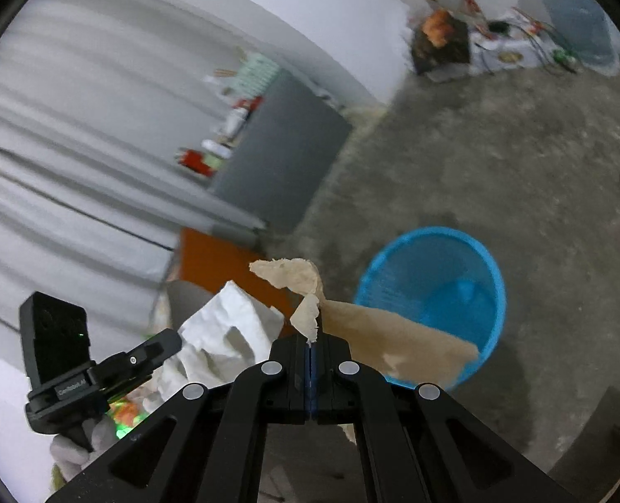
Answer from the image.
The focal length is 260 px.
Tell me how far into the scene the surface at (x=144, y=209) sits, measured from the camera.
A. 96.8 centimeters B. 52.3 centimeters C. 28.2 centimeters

A

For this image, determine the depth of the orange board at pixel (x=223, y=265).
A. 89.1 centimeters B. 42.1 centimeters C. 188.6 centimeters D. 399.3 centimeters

A

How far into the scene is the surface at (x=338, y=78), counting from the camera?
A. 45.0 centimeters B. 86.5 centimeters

B

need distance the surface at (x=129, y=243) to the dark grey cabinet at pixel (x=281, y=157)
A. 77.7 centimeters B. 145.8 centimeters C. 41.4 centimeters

A

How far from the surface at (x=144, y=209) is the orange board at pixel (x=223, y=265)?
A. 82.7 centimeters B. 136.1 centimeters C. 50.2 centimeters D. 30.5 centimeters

C

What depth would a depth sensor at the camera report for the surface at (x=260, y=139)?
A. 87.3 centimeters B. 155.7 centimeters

A

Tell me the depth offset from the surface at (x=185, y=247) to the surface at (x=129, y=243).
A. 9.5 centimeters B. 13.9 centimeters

B

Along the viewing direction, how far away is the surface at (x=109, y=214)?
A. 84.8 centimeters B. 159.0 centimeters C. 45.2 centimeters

A

